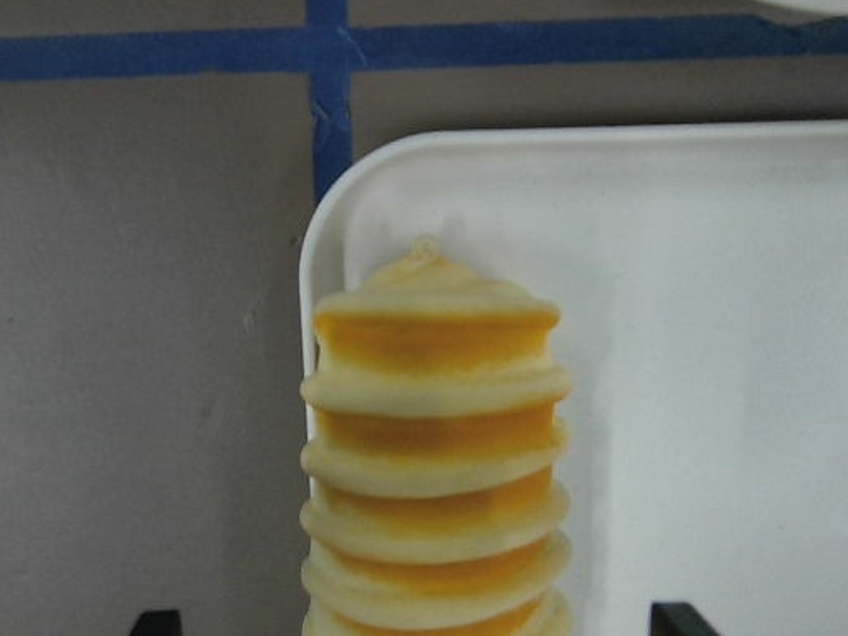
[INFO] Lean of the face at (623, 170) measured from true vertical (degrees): 87
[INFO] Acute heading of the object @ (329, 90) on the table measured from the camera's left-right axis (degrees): 88
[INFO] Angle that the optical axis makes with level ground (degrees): 75
